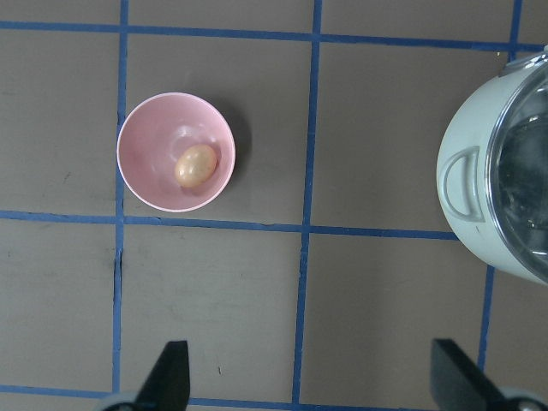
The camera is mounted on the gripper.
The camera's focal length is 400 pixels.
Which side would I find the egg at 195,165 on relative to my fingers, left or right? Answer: left
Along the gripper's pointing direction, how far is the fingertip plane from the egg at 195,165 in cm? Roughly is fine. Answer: roughly 32 cm
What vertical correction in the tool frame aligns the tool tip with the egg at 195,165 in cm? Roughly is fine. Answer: 7 cm up
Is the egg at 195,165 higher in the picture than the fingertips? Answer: yes
